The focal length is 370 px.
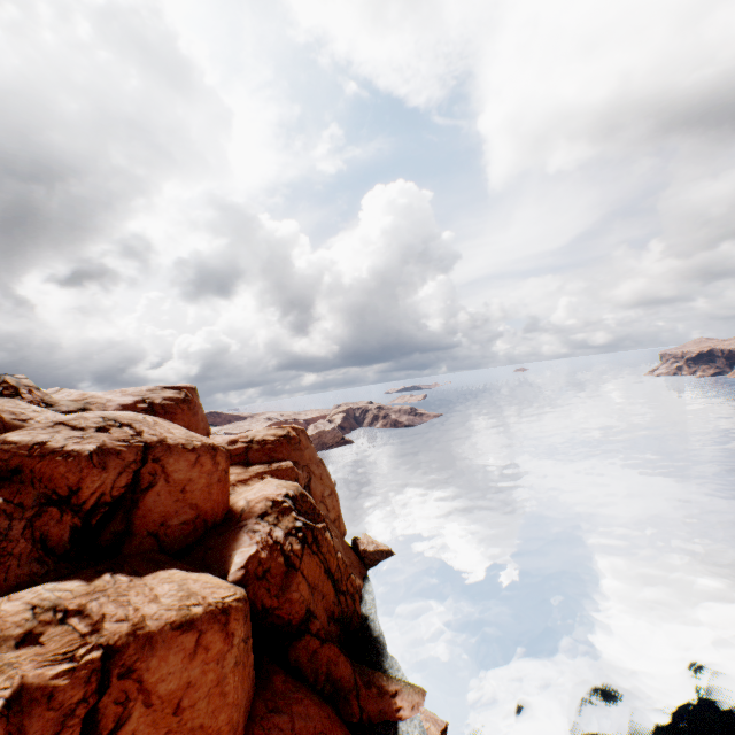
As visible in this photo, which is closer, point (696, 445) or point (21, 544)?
point (21, 544)

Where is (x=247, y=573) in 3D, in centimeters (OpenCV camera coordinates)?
(-902, 1550, 2762)

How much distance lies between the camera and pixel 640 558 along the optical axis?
4322 centimetres

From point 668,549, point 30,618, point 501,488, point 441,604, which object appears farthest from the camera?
point 501,488

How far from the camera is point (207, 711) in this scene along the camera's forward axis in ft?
67.3

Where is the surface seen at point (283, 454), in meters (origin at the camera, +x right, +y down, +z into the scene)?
(-12.54, 12.88, 54.59)

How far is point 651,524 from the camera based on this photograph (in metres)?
50.2

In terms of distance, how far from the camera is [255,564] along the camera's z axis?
2869 centimetres

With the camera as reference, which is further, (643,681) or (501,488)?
(501,488)

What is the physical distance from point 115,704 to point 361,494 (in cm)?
6339

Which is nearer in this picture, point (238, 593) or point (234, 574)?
point (238, 593)

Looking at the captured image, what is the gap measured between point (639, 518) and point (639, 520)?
0.78m

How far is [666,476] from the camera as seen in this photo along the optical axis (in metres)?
65.1

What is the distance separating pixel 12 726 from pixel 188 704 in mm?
7840

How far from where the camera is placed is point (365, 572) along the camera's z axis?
4881 centimetres

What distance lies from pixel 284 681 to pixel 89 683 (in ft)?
43.8

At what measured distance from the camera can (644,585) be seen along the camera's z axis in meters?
38.7

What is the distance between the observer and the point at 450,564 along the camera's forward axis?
4794cm

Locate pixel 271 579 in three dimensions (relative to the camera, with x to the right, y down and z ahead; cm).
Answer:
(-775, 1712, 2969)

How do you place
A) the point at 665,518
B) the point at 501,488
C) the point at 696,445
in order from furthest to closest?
the point at 696,445, the point at 501,488, the point at 665,518

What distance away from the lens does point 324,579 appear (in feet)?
114

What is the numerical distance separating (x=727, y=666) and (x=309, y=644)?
32471mm

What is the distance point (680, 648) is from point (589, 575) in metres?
10.9
